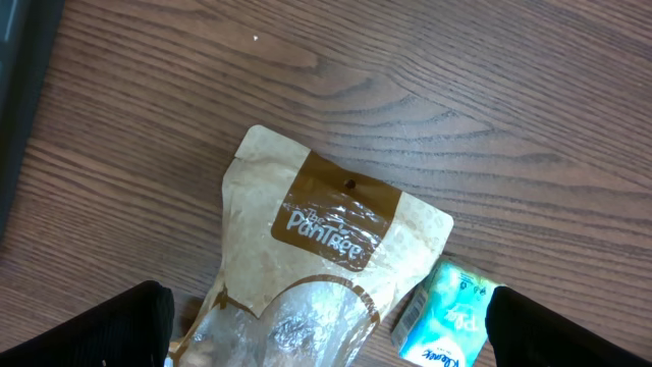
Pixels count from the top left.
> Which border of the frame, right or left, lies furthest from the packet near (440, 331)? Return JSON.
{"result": "left"}
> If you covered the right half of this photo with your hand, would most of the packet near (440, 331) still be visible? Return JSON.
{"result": "no"}
